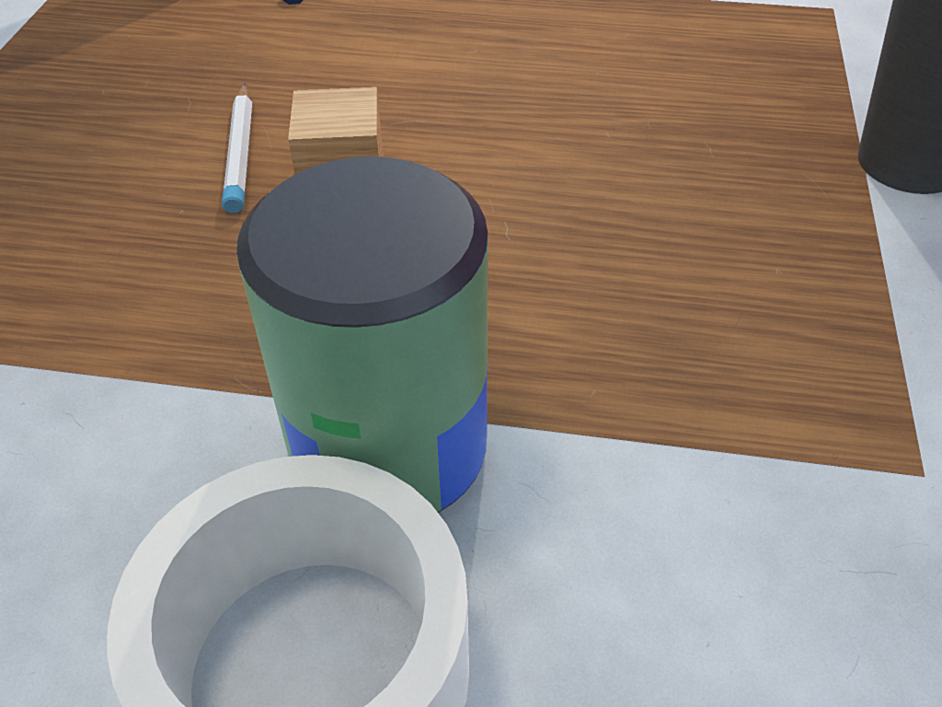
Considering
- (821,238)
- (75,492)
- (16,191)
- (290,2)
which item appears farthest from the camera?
(290,2)

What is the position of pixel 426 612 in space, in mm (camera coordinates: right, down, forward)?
(-12, 72, 260)

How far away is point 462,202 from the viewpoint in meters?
0.282

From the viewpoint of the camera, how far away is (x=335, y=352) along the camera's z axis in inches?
10.32

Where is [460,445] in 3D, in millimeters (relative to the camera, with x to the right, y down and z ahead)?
(-4, 31, 315)

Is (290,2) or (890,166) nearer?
(890,166)

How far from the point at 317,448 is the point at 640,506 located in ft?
0.390

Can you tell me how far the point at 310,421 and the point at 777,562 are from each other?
0.167m

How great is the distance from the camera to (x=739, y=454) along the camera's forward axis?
35.4cm

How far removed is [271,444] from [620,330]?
151mm

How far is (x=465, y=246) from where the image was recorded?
10.56 inches

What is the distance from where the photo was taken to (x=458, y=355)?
0.925 ft

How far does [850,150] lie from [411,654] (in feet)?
1.184

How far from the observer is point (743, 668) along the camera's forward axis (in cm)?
29.8

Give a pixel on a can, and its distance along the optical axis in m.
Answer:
(374,318), 0.254 m

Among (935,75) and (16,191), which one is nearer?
(935,75)

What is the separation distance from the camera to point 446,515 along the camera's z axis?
1.105 feet

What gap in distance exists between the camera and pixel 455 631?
0.256 meters
